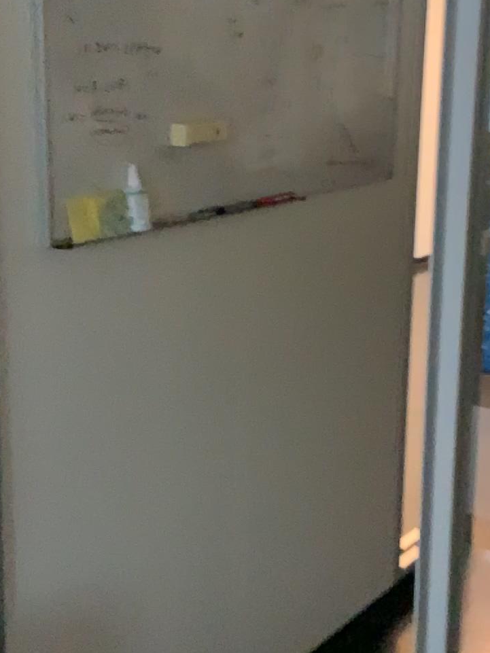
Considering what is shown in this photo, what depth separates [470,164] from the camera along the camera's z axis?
1.10 m

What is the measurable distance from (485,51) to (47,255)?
1.01 m

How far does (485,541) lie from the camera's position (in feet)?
11.9

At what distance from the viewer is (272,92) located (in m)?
2.30

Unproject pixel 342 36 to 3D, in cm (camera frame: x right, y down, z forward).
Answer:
(23, -68, 251)

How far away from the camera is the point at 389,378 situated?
118 inches

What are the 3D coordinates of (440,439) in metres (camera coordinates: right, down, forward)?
(0.20, 0.12, 1.15)

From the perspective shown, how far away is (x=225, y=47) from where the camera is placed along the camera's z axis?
7.04ft

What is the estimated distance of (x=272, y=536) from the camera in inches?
104

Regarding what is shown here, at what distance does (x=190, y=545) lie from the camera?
2386 mm

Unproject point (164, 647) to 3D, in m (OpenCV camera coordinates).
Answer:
(-0.17, 0.69, 2.37)

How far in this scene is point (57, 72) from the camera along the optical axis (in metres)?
1.80

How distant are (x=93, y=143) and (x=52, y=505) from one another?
2.16 ft

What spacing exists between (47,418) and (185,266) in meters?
0.45

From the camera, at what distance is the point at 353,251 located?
273cm

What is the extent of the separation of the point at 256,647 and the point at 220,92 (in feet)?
4.42
